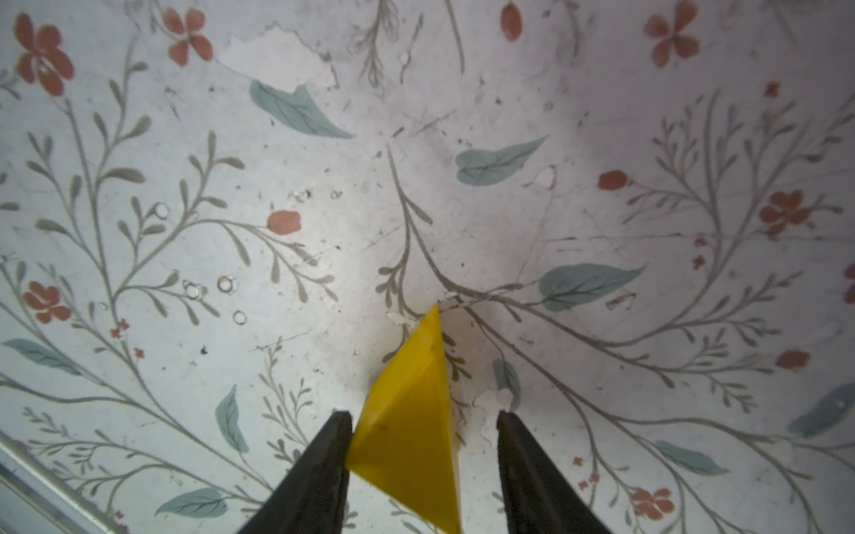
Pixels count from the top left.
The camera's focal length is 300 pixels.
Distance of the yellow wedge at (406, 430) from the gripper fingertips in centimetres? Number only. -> 2.0
